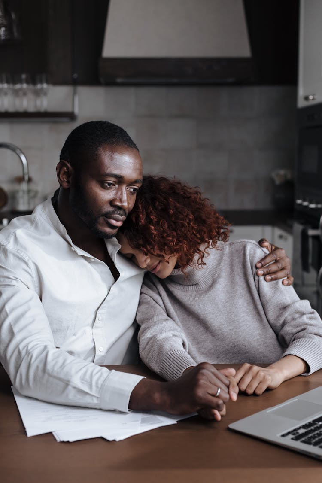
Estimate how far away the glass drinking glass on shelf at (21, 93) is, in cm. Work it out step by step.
Opposite edges: (21, 74), (21, 112)
True size ≈ 24.3 cm
Apparent size = 112 − 74 = 38 px
Focal length ≈ 570 px
Distance from the camera = focal length × true size ÷ apparent size = 570 × 24.3 ÷ 38 = 364.5 cm
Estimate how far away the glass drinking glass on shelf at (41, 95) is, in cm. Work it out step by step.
Opposite edges: (41, 75), (41, 112)
True size ≈ 23.5 cm
Apparent size = 112 − 75 = 37 px
Distance from the camera = focal length × true size ÷ apparent size = 570 × 23.5 ÷ 37 = 362.0 cm
